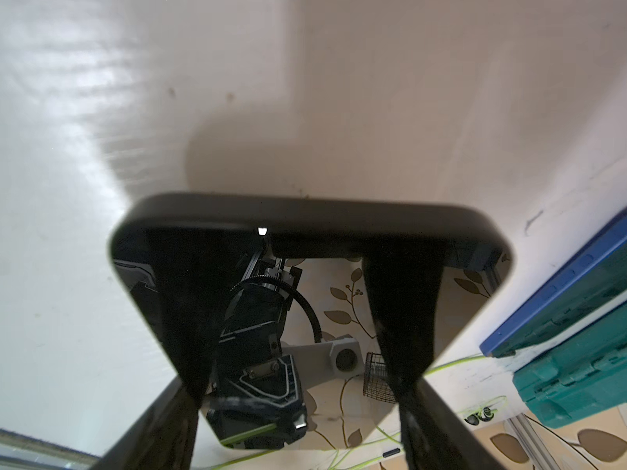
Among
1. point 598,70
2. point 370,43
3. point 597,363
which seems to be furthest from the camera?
point 597,363

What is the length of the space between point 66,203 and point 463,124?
0.104 metres

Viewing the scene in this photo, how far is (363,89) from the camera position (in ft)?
0.199

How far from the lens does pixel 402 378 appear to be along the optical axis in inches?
3.76

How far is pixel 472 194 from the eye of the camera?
0.097 metres

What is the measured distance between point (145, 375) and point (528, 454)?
39.91 inches

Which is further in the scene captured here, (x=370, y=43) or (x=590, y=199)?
(x=590, y=199)

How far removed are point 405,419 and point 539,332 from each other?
0.609 feet

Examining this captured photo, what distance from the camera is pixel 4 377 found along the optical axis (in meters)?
0.093

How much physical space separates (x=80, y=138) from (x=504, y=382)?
476 millimetres

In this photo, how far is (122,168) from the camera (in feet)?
0.190

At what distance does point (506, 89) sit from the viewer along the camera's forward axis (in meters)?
0.072

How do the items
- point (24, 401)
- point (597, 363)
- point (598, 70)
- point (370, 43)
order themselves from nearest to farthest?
point (370, 43), point (598, 70), point (24, 401), point (597, 363)

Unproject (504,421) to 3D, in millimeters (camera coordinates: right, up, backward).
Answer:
(539, -495, -776)

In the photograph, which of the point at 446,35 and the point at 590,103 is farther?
the point at 590,103

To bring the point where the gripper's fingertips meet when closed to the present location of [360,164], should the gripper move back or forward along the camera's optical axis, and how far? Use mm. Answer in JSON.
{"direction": "back", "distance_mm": 21}

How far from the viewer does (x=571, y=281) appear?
0.156 meters

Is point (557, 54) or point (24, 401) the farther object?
point (24, 401)

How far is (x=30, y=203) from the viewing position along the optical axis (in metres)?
0.057

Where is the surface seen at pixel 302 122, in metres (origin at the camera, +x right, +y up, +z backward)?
(-0.003, 0.025, -0.062)

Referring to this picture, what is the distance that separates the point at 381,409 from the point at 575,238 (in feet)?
0.420

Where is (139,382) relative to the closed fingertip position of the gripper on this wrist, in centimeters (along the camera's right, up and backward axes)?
(-7.8, -1.6, -2.6)

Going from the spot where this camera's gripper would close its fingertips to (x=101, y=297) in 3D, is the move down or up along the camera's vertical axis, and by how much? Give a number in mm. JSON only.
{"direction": "up", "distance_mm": 31}

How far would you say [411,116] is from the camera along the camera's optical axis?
0.226 ft

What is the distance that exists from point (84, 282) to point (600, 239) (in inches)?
8.92

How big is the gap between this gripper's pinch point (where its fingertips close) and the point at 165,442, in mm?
44

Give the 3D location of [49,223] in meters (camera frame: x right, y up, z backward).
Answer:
(-0.065, 0.003, -0.061)
